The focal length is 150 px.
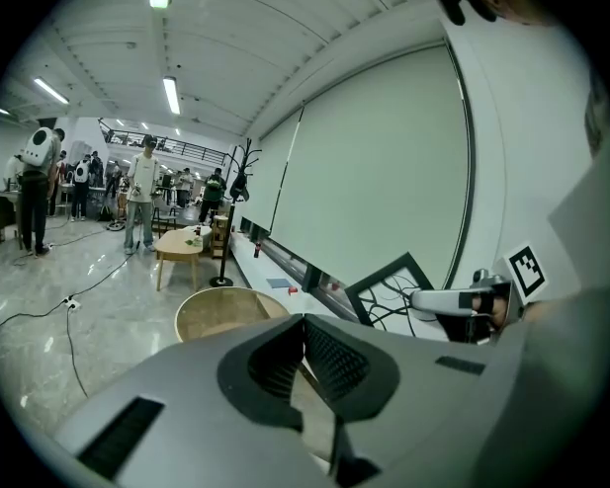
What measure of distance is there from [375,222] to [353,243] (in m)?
0.187

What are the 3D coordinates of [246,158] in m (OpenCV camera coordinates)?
(-0.652, -0.959, 1.479)

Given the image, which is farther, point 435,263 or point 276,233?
point 276,233

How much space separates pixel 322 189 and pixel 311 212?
219 mm

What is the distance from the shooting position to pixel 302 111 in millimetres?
1647

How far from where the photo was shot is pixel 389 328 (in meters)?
0.169

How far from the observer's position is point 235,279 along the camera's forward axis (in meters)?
1.951

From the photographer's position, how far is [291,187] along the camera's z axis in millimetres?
1589

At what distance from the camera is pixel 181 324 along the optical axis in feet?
1.738

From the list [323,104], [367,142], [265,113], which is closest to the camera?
[367,142]

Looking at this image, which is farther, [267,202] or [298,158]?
[267,202]

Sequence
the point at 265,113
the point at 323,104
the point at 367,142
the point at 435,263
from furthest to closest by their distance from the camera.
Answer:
1. the point at 265,113
2. the point at 323,104
3. the point at 367,142
4. the point at 435,263

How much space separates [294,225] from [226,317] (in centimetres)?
97.9

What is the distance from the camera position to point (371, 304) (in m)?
0.193

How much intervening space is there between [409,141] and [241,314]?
5.079 ft

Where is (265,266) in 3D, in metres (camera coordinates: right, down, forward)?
(-0.455, 0.257, 1.682)

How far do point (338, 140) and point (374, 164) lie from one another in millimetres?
469

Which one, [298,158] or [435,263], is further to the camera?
[298,158]

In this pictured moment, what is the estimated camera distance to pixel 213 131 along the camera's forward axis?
3.074m

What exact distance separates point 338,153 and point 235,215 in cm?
277.6

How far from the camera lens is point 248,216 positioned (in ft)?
8.794

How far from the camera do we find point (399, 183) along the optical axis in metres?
0.709

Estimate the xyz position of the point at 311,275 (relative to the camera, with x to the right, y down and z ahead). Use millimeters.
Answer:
(59, 265, 1252)
